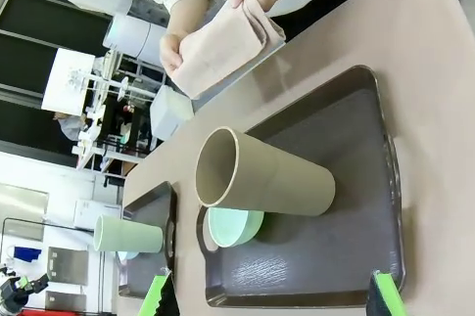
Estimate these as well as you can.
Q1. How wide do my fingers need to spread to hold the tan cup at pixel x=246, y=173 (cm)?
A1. About 7.0cm.

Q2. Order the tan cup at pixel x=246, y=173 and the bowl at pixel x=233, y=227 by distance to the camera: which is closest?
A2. The tan cup is closer.

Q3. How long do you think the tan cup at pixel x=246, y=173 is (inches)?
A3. My estimate is 6.5in.

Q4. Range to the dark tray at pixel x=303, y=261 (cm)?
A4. I'd say 46.5cm.

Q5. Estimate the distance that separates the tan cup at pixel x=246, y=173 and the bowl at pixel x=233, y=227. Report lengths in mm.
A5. That's roughly 209mm.

